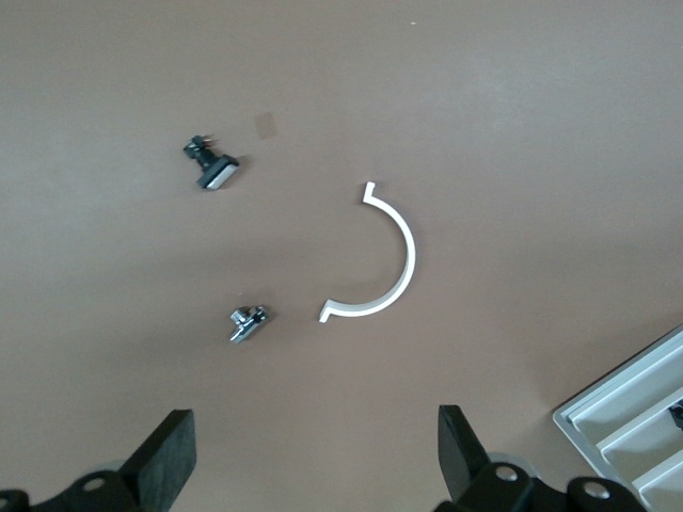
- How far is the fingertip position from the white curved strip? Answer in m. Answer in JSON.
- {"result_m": 0.386}
